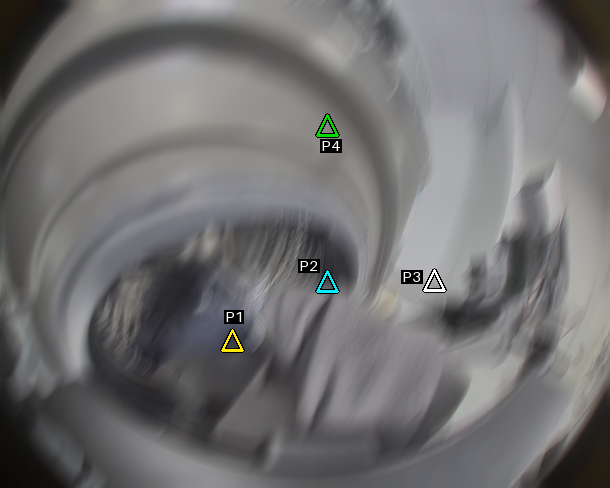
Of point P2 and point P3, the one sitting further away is point P3.
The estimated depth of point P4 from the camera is 93 mm.
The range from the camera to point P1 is 323 mm.
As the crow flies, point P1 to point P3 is 2650 mm.
